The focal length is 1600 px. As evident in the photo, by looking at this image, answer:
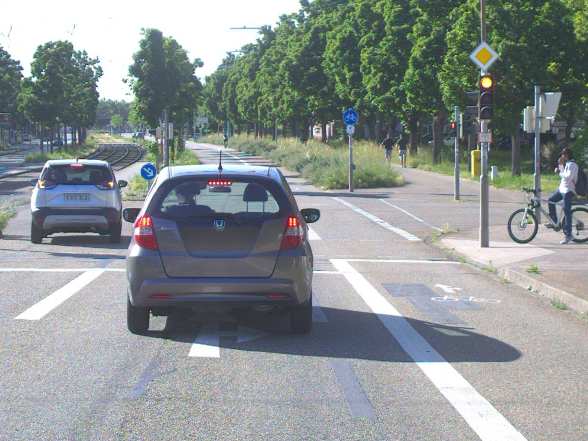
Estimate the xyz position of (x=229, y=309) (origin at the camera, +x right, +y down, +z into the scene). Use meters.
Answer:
(-0.56, 0.76, 13.77)

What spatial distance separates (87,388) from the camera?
1085 cm

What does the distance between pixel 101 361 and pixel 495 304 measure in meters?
6.74

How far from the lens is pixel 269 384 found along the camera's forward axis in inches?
444

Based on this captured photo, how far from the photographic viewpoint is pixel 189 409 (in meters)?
9.92

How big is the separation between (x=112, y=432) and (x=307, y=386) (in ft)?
7.61

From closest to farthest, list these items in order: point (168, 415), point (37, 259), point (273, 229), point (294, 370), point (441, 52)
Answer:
point (168, 415) → point (294, 370) → point (273, 229) → point (37, 259) → point (441, 52)

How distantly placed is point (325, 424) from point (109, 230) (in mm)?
21081

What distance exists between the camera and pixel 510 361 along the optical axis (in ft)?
41.5

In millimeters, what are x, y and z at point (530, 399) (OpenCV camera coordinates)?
(1562, 1172, 10586)

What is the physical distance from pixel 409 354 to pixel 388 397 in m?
2.72

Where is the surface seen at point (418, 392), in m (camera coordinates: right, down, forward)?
(0.85, 1.17, 10.93)

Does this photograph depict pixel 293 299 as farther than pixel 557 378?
Yes

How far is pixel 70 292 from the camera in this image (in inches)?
726

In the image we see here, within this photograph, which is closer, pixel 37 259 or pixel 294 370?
pixel 294 370

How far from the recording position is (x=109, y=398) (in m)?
10.4

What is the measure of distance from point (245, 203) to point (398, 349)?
181 cm

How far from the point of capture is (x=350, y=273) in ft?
74.4

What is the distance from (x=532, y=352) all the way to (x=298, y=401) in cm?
359

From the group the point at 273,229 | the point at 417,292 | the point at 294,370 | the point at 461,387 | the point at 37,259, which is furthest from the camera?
the point at 37,259

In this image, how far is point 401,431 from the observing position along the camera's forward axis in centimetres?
932

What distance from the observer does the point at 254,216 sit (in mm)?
15174
